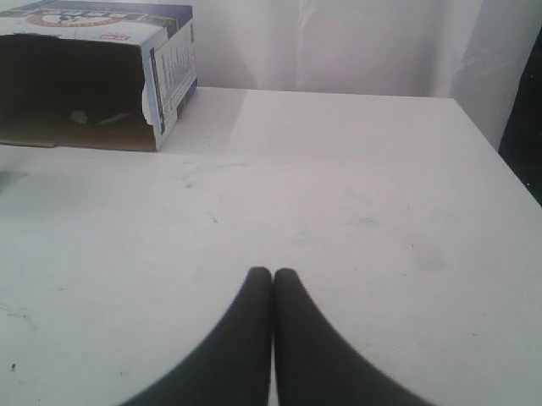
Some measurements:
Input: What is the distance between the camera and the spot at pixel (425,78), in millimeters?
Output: 771 mm
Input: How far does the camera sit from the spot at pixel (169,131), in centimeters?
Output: 59.7 cm
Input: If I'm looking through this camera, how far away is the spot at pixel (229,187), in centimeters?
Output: 48.1 cm
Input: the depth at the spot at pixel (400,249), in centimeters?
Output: 39.6 cm
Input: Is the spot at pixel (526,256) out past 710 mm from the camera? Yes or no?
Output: no
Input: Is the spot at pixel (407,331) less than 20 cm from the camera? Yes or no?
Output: no
